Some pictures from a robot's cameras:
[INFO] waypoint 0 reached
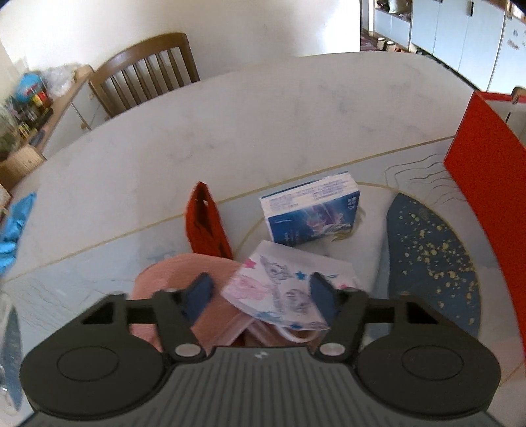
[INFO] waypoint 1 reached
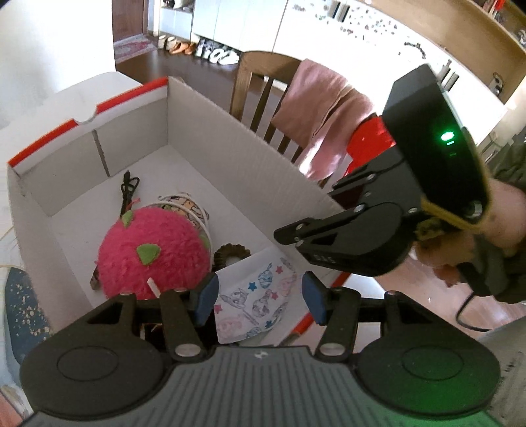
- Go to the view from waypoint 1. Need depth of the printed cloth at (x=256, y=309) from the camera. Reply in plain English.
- The distance from the camera to the printed cloth at (x=256, y=309) is 9.1 inches.
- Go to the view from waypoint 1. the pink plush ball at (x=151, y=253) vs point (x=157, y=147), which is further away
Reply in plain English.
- Comparing the pink plush ball at (x=151, y=253) with point (x=157, y=147), the object at greater depth is point (x=157, y=147).
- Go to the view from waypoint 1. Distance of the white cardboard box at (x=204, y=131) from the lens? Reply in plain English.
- The white cardboard box at (x=204, y=131) sits 10.1 inches from the camera.
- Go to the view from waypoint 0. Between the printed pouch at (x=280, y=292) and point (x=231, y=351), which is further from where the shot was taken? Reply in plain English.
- As for point (x=231, y=351) and the printed pouch at (x=280, y=292), the farther away is the printed pouch at (x=280, y=292).
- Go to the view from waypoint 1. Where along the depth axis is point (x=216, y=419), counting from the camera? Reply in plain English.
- Along the camera's viewing axis, point (x=216, y=419) is 1.4 inches out.
